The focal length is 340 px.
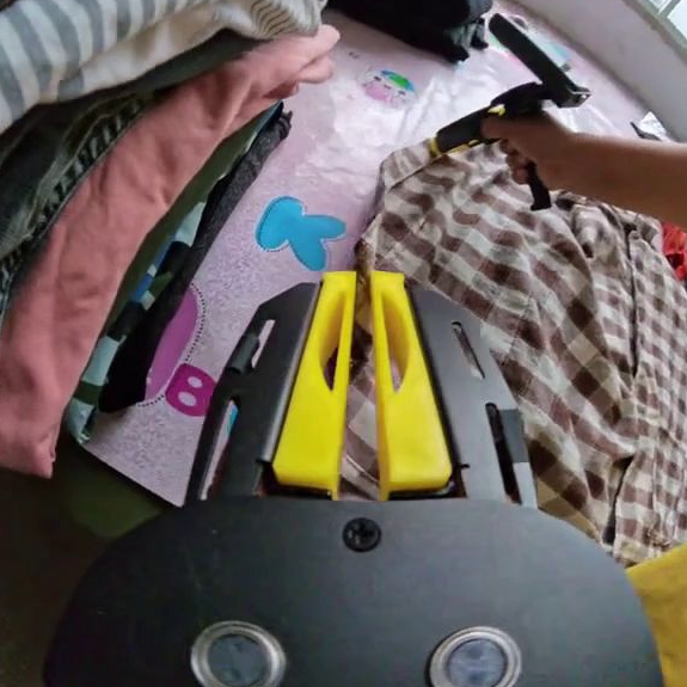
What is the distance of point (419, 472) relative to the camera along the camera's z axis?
2.66 inches

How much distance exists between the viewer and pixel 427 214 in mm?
379

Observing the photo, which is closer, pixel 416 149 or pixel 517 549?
pixel 517 549

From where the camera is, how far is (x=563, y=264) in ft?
1.222

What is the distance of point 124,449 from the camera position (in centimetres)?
27.2

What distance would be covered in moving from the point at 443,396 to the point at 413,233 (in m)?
0.328

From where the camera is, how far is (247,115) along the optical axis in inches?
8.08

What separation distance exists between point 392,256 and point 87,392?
0.313 metres

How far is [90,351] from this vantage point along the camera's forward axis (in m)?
0.156

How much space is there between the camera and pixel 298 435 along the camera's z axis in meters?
0.074

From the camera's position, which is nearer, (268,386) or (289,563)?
(289,563)

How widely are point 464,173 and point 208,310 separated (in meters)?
0.378

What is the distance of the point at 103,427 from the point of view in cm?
27.0

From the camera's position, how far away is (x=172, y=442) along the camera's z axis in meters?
0.285

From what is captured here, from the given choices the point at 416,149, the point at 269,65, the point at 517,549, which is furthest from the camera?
the point at 416,149

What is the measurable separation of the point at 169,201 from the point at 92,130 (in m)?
0.061

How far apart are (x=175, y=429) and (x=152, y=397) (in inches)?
1.45

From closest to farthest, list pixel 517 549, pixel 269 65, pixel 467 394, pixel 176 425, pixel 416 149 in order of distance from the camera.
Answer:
pixel 517 549 → pixel 467 394 → pixel 269 65 → pixel 176 425 → pixel 416 149

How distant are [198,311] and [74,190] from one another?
195 millimetres

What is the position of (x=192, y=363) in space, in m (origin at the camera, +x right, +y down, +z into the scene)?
(-0.143, 0.023, 0.305)

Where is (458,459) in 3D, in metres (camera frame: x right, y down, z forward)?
(0.024, 0.025, 0.068)

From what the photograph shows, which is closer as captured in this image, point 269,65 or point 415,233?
point 269,65

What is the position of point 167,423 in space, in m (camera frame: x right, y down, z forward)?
(-0.161, 0.079, 0.288)
